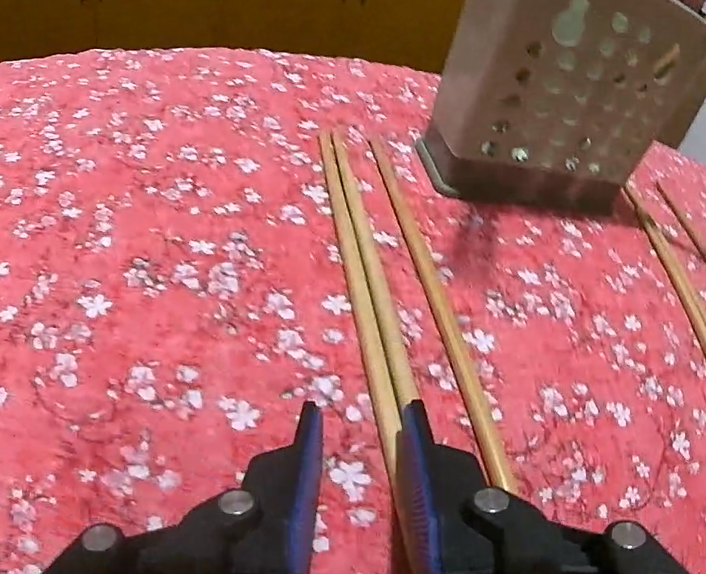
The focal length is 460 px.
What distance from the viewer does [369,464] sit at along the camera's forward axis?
0.131m

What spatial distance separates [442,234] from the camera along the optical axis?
0.687 ft

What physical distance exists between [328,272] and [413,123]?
15.0 centimetres

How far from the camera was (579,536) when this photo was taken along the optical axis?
0.227 feet

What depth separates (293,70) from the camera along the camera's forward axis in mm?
305

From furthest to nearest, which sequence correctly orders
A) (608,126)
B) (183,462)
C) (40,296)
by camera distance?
(608,126), (40,296), (183,462)

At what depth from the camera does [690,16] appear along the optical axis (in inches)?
5.82

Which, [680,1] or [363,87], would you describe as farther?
[680,1]

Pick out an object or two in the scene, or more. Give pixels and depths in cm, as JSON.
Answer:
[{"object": "red flowered tablecloth", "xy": [70, 281], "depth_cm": 15.3}, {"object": "beige perforated utensil holder", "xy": [573, 89], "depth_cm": 18.7}]

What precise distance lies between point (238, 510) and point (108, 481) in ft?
0.213

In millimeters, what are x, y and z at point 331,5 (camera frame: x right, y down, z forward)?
(-64, -807, 1125)

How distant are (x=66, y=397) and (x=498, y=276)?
18.0cm

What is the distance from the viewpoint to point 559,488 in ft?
0.438

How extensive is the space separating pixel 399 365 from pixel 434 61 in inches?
54.48

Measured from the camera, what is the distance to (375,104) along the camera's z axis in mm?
288

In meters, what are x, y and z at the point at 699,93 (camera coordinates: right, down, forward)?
(1.471, -0.849, 1.394)

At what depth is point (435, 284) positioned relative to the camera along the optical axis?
18.0 centimetres

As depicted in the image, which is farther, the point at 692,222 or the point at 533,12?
the point at 692,222
